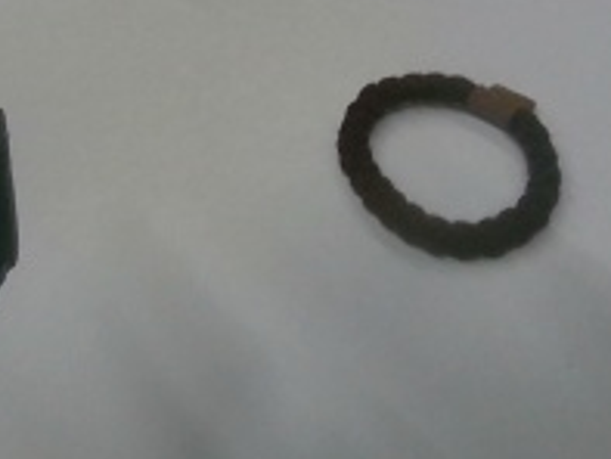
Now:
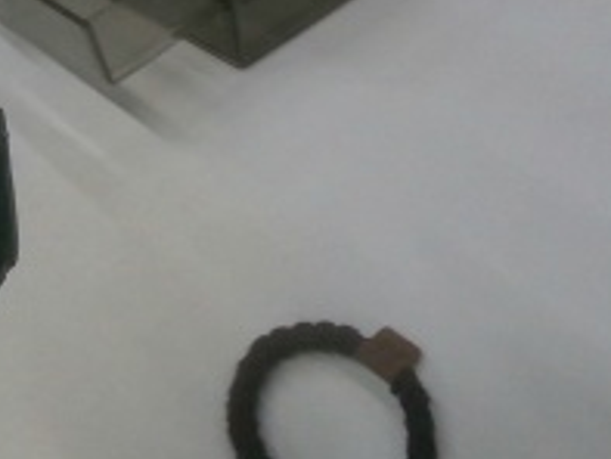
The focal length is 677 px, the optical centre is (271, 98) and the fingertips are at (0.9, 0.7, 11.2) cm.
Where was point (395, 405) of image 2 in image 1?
[511, 146]
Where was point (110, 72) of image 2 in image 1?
out of view
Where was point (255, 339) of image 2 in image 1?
[364, 87]
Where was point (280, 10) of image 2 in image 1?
out of view
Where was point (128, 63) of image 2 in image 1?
out of view
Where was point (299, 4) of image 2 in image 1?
out of view
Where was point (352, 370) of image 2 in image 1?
[463, 121]
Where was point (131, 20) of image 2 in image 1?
out of view
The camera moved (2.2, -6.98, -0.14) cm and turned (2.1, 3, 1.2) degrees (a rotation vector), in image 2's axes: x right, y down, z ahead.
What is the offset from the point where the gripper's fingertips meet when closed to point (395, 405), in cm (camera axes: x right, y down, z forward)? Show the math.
Same point in image 1: (511, 146)
Lens distortion: small
Without the rotation = (511, 146) rotated by (-2.1, -3, -1.2) degrees = (474, 165)
Shift in y = 165 - 405 = -240 px
Pixels from centre = 165 - 98 = 67 px
Depth = (focal length * move down - pixels from centre * move ahead) / shift = (677 * (-6.98) - 67 * (-0.14)) / (-240) = (-4725.46 - (-9.38)) / (-240) = -4716.08 / (-240) = 19.7 cm
Right of the camera = (x - centre x) * depth / focal length = (395 - 271) * 19.7 / 677 = 3.6 cm
Down from the camera = (y - centre y) * depth / focal length = (405 - 98) * 19.7 / 677 = 8.9 cm
Offset = (right, down, depth) - fingertips = (3.6, 8.9, 19.7) - (0.9, 0.7, 11.2) = (2.7, 8.2, 8.5) cm
Between the fingers? no
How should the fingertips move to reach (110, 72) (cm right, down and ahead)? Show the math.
Same point in image 1: out of view, so can't triangulate
Estimated depth ~ 27.1 cm
Right of the camera = (x - centre x) * depth / focal length = (110 - 271) * 27.1 / 677 = -6.4 cm
Down from the camera = (y - centre y) * depth / focal length = (72 - 98) * 27.1 / 677 = -1.0 cm
Offset = (right, down, depth) - fingertips = (-6.4, -1.0, 27.1) - (0.9, 0.7, 11.2) = (-7.3, -1.7, 15.9) cm
Between the fingers? no
